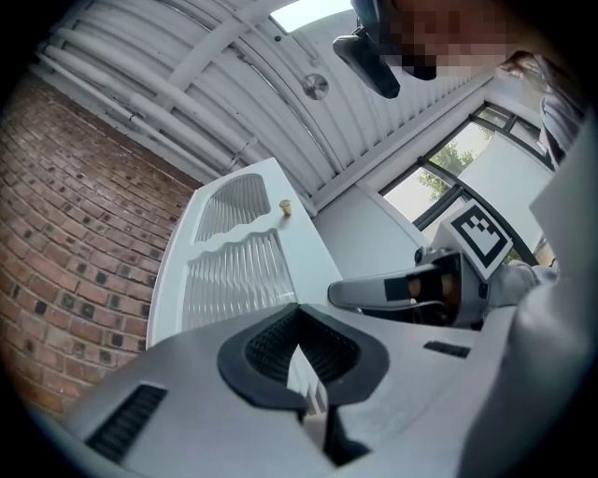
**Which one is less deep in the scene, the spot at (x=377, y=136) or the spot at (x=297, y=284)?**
the spot at (x=297, y=284)

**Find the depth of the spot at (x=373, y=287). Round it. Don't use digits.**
twelve centimetres

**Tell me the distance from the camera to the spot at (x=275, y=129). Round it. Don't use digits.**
one hundred eighteen centimetres

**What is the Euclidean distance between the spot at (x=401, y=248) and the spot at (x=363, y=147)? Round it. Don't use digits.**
one hundred thirty-seven centimetres

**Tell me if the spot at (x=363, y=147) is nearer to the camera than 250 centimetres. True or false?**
true

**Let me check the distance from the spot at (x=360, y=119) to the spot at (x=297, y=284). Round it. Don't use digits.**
one hundred ninety-seven centimetres

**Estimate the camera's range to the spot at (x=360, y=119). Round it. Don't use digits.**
one hundred twenty-eight centimetres

